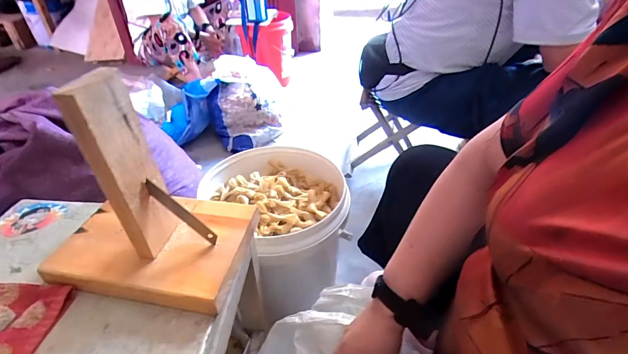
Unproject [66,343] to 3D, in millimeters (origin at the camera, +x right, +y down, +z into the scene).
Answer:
(-240, 161, 322)

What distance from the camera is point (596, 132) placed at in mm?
221

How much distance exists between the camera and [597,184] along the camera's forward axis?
201 mm

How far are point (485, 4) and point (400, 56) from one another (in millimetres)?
223

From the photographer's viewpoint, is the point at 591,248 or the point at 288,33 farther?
the point at 288,33

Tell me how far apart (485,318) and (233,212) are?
0.291m

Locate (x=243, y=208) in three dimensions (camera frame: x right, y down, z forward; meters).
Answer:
(-0.089, 0.040, 0.426)

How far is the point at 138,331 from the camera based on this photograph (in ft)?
1.076

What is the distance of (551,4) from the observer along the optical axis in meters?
0.741

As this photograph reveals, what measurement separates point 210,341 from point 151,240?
0.395 feet

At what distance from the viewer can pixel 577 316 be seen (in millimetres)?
189

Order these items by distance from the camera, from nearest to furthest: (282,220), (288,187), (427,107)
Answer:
(282,220) < (288,187) < (427,107)

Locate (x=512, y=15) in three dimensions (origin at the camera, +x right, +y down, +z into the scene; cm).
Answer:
(45.4, -36.9, 79.3)

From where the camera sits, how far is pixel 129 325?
1.097 feet

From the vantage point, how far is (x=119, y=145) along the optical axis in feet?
0.984

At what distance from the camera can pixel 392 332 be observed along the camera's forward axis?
0.411m

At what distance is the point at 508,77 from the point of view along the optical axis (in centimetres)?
84.7

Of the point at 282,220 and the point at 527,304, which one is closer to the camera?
the point at 527,304

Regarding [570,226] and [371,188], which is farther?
[371,188]

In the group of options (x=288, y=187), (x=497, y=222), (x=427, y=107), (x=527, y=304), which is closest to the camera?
(x=527, y=304)

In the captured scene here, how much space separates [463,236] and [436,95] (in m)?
0.610

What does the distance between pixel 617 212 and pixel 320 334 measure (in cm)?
42.9

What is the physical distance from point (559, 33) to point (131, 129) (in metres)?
0.867
